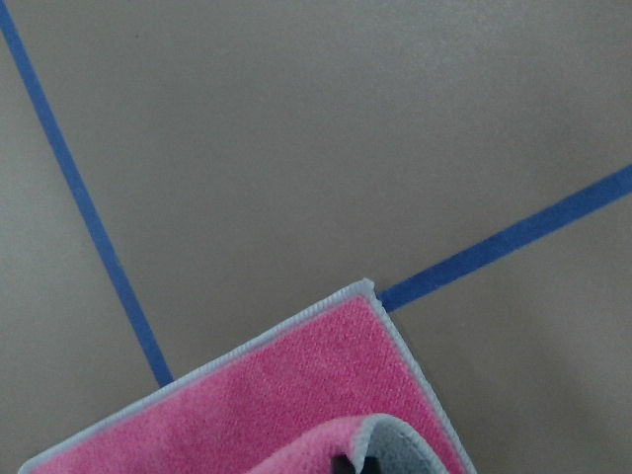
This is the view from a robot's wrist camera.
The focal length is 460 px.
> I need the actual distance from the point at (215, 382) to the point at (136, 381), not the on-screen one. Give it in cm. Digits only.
5.1
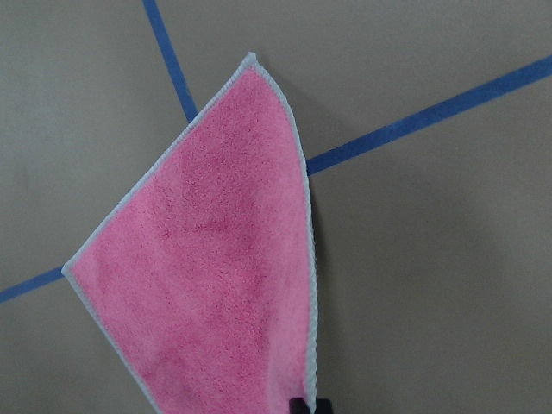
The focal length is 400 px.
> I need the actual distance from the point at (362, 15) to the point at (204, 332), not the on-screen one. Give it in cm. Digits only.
23.9
